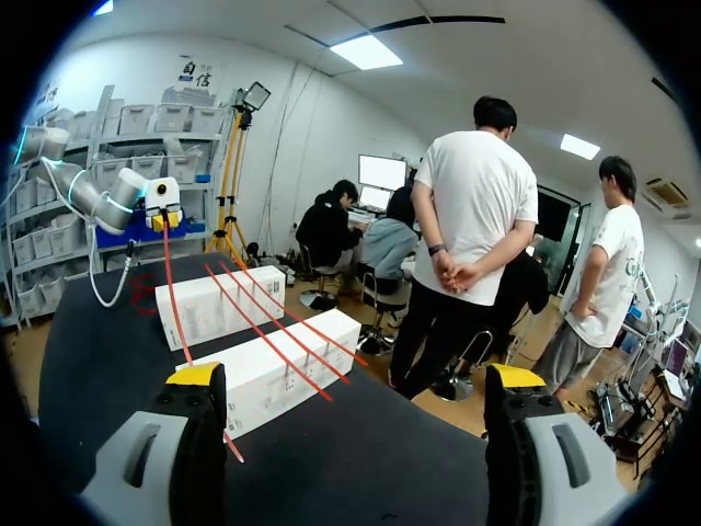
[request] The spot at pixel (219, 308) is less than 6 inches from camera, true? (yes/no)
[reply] No
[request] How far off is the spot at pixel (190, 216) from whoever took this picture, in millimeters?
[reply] About 1875 millimeters
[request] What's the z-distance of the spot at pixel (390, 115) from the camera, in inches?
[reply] About 141.5 inches
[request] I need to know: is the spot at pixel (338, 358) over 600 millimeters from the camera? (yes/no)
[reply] No
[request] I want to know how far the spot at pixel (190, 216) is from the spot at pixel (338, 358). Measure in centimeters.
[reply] About 236.6 centimeters
